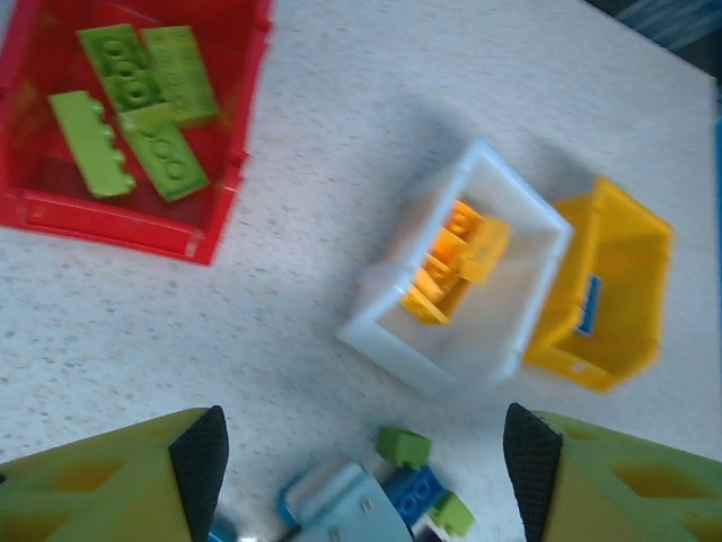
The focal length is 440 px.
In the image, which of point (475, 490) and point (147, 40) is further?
point (475, 490)

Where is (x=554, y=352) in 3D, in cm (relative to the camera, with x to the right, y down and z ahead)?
(17.6, 7.5, 39.6)

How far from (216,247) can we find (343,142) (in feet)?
0.502

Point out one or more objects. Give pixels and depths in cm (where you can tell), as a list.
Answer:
- white bin (417,350)
- yellow bin (609,339): 44.6 cm

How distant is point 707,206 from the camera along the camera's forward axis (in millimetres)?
622

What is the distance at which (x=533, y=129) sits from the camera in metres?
0.476

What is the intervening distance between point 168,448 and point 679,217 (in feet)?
2.299

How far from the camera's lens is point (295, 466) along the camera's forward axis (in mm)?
328

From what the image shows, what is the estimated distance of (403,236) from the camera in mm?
346

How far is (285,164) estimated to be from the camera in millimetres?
347

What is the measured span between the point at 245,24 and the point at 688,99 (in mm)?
647

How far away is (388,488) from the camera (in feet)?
1.145

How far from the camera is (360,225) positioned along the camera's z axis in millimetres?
371

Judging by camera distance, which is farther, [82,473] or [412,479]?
[412,479]

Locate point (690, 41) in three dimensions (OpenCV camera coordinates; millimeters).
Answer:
(451, -313, 595)

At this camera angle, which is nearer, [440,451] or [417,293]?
[417,293]

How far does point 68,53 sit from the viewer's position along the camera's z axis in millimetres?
270

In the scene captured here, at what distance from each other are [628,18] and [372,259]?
1.636 feet
